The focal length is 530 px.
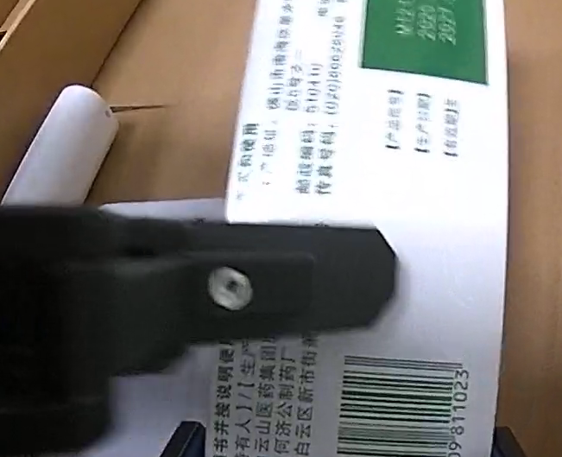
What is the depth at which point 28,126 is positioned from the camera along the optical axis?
0.638 ft

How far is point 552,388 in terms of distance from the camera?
12.2 centimetres

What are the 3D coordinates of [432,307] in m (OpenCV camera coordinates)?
(0.029, 0.015, 0.100)

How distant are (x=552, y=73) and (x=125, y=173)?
16.3 centimetres

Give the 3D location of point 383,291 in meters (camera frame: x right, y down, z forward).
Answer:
(0.019, 0.012, 0.096)

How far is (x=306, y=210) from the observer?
10.6 centimetres

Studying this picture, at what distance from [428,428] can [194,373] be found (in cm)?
6.0

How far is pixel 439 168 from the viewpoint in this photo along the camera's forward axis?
0.343 ft

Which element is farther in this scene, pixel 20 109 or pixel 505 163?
pixel 20 109

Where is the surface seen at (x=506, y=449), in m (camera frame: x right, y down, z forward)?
(0.044, 0.043, 0.092)

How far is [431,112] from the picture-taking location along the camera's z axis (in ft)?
0.35

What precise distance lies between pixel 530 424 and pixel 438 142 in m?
0.08

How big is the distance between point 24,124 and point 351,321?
0.16 metres

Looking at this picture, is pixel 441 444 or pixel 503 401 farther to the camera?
pixel 503 401

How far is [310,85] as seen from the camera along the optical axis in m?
0.11

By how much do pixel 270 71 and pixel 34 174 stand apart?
0.10m

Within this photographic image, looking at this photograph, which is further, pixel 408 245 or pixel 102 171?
pixel 102 171

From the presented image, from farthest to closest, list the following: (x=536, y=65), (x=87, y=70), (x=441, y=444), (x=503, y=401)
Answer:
(x=87, y=70), (x=536, y=65), (x=503, y=401), (x=441, y=444)

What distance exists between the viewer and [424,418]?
0.10 metres

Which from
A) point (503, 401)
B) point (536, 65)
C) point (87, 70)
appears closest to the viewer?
point (503, 401)

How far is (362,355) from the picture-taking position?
0.10 meters

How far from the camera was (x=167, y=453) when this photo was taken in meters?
0.10

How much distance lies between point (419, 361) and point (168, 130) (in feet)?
0.47
